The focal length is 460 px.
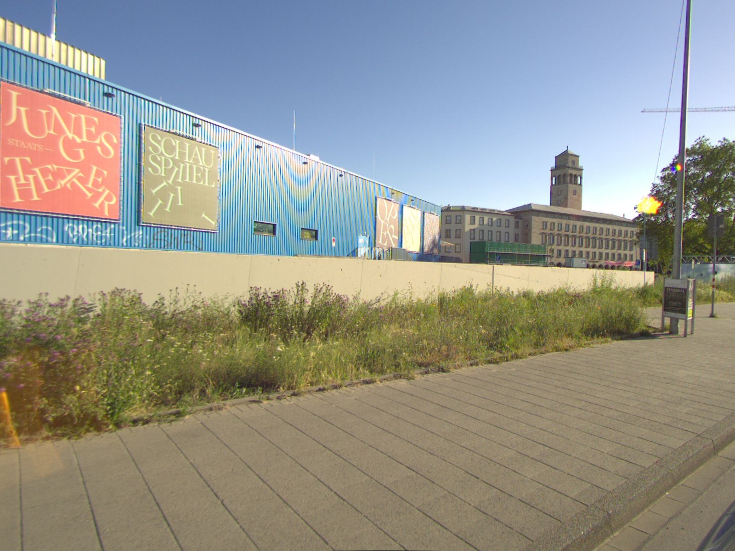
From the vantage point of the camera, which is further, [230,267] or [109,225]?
[109,225]

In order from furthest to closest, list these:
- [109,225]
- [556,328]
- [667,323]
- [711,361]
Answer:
[109,225] → [667,323] → [556,328] → [711,361]

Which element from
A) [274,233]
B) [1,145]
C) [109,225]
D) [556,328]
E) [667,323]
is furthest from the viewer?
[274,233]

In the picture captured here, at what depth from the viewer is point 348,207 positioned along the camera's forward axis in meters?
35.6

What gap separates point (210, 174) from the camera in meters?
24.0

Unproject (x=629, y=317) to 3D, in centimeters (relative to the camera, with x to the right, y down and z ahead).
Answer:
(581, 90, 992)

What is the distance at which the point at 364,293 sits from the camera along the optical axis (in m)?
10.5

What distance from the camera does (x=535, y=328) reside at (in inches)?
332

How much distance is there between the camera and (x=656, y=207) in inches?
2819

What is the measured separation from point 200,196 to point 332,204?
39.0 ft

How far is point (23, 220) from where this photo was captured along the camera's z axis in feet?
55.8

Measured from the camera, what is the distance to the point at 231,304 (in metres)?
8.32

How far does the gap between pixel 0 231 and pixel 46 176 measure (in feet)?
8.21

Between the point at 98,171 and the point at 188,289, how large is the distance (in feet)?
47.1

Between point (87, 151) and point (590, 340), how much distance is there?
64.0 ft

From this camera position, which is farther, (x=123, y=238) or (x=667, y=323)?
(x=123, y=238)

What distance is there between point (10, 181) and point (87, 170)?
271 centimetres

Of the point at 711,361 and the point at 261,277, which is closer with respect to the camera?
the point at 711,361

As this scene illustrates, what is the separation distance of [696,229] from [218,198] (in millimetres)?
69961

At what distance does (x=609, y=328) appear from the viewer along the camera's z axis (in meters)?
9.88

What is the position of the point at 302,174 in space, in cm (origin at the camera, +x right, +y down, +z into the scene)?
(-432, -649, 3070)

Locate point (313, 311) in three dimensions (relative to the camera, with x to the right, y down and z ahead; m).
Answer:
(-0.83, 0.54, 7.20)

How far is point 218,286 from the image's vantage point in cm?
834
